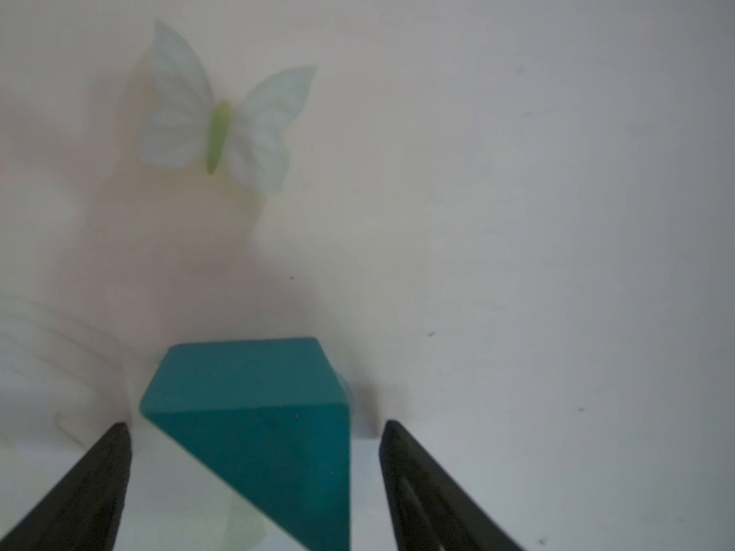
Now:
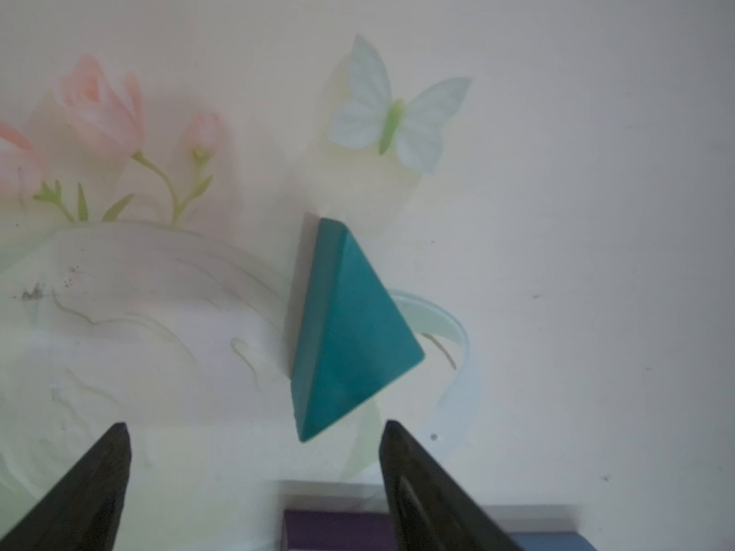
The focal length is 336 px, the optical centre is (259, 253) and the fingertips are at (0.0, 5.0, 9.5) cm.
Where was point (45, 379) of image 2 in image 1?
out of view
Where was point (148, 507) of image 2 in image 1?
out of view
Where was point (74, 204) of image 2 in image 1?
out of view
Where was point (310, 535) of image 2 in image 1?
out of view
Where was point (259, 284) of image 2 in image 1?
[80, 347]
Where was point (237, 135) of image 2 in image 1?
[20, 162]
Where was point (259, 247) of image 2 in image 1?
[72, 301]
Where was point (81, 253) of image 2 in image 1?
out of view
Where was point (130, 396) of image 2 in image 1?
out of view
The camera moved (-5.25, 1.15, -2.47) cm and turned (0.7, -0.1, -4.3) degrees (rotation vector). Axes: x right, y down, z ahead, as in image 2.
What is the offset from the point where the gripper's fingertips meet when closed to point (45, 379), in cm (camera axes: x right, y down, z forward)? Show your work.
In image 1: out of view, so can't triangulate
Estimated depth ≈ 12.2 cm
Right of the camera ≈ -7.8 cm
Down from the camera ≈ 4.3 cm
From the fingertips = (right, down, depth) − fingertips = (-7.8, 4.3, 12.2) − (0.0, 5.0, 9.5) = (-7.8, -0.7, 2.7) cm
Would the fingertips close on that exact spot? no
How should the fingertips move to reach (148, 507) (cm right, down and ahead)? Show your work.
In image 1: out of view, so can't triangulate
Estimated depth ≈ 13.0 cm
Right of the camera ≈ -4.3 cm
Down from the camera ≈ 9.2 cm
From the fingertips = (right, down, depth) − fingertips = (-4.3, 9.2, 13.0) − (0.0, 5.0, 9.5) = (-4.3, 4.2, 3.5) cm
Would the fingertips close on that exact spot? no
